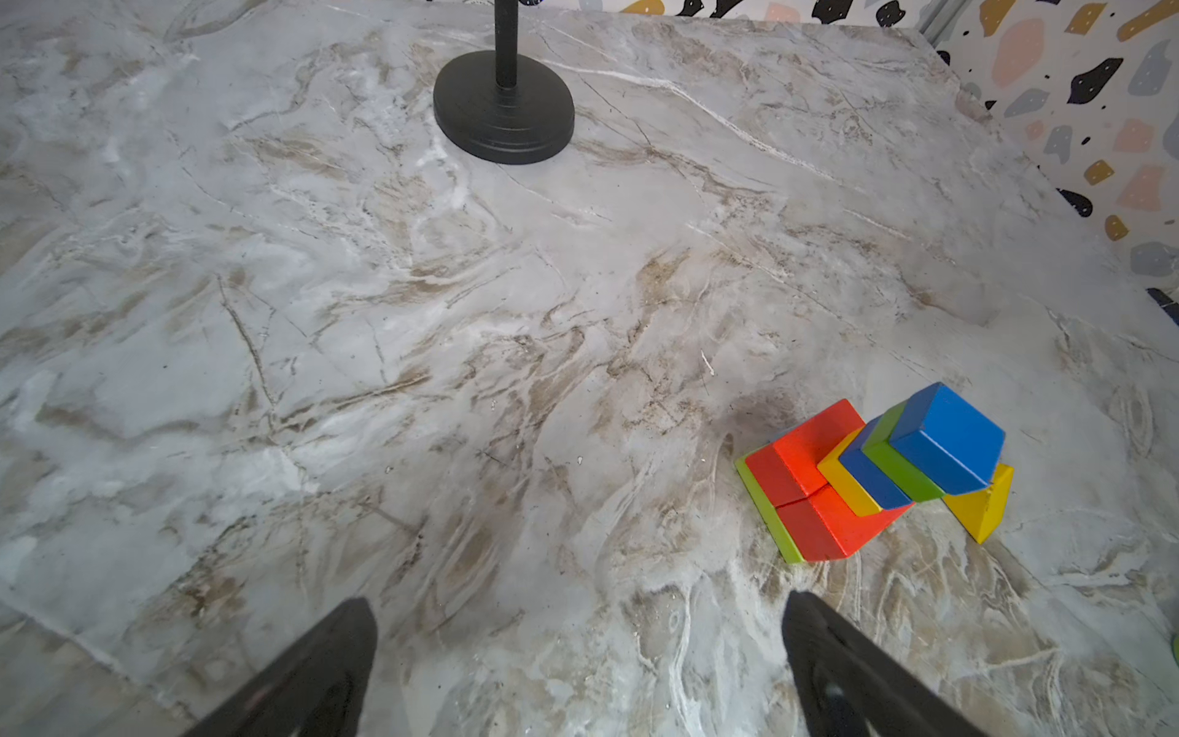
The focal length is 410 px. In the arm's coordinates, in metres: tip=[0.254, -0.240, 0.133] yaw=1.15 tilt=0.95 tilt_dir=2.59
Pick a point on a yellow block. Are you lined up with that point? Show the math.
Yellow block: at (976, 508)
Going straight down, the gripper lands at: (532, 620)
Error right in the image ≈ 0.268 m
Error up in the image ≈ 0.055 m
Image right, in the arm's axes = (cos(yaw), sin(yaw)) = (cos(1.15), sin(1.15)) = (0.408, 0.913)
Image up, in the arm's axes = (-sin(yaw), cos(yaw)) = (-0.913, 0.408)
Move = error right * image right + error up * image up = 0.268 * (0.408, 0.913) + 0.055 * (-0.913, 0.408) = (0.059, 0.267) m
Target = tip + move = (0.254, -0.240) + (0.059, 0.267) = (0.313, 0.027) m
Length of the move = sqrt(0.059^2 + 0.267^2) = 0.273 m
Lined up (within 0.02 m)? 0.273 >= 0.02, so no
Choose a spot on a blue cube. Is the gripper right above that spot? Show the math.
Blue cube: at (947, 438)
Going straight down, the gripper lands at: (532, 620)
Error right in the image ≈ 0.147 m
Error up in the image ≈ 0.057 m
Image right, in the arm's axes = (cos(yaw), sin(yaw)) = (cos(1.15), sin(1.15)) = (0.408, 0.913)
Image up, in the arm's axes = (-sin(yaw), cos(yaw)) = (-0.913, 0.408)
Move = error right * image right + error up * image up = 0.147 * (0.408, 0.913) + 0.057 * (-0.913, 0.408) = (0.008, 0.157) m
Target = tip + move = (0.254, -0.240) + (0.008, 0.157) = (0.262, -0.083) m
Length of the move = sqrt(0.008^2 + 0.157^2) = 0.157 m
Lined up (within 0.02 m)? 0.157 >= 0.02, so no
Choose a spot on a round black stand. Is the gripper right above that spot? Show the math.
Round black stand: at (501, 98)
Going straight down, the gripper lands at: (532, 620)
Error right in the image ≈ -0.043 m
Error up in the image ≈ 0.341 m
Image right, in the arm's axes = (cos(yaw), sin(yaw)) = (cos(1.15), sin(1.15)) = (0.408, 0.913)
Image up, in the arm's axes = (-sin(yaw), cos(yaw)) = (-0.913, 0.408)
Move = error right * image right + error up * image up = -0.043 * (0.408, 0.913) + 0.341 * (-0.913, 0.408) = (-0.329, 0.100) m
Target = tip + move = (0.254, -0.240) + (-0.329, 0.100) = (-0.075, -0.140) m
Length of the move = sqrt((-0.329)^2 + 0.100^2) = 0.344 m
Lined up (within 0.02 m)? 0.344 >= 0.02, so no
